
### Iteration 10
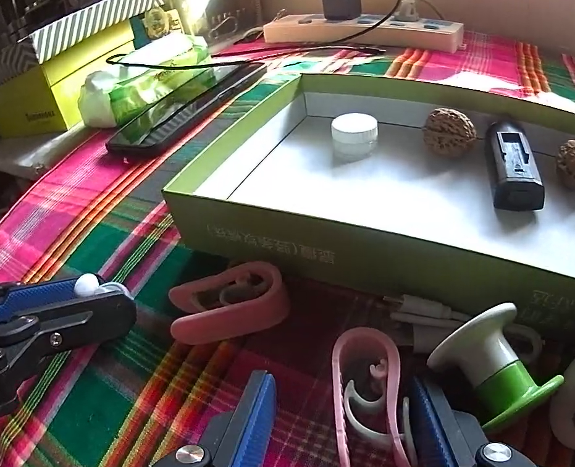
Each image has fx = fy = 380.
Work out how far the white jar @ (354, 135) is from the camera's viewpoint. 20.8 cm
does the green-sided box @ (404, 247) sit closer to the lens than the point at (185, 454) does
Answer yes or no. no
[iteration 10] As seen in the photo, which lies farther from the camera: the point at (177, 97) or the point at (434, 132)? the point at (177, 97)
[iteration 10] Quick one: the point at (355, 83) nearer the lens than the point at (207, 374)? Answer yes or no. no

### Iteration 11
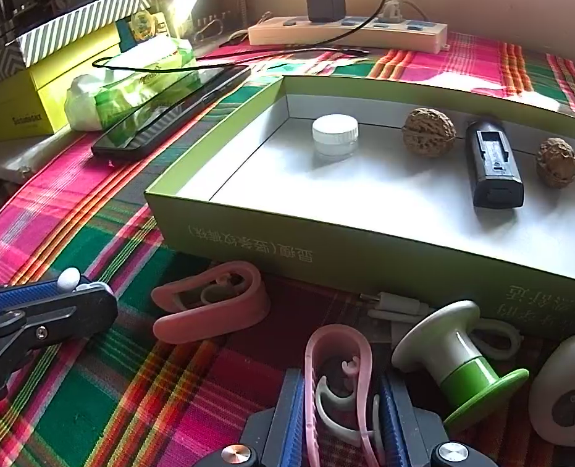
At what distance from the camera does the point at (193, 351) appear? 14.5 cm
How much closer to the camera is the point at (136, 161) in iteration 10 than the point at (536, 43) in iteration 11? 13.5 cm
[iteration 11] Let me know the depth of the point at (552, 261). 14.4 cm
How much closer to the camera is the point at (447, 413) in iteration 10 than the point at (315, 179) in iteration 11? 12.9 cm
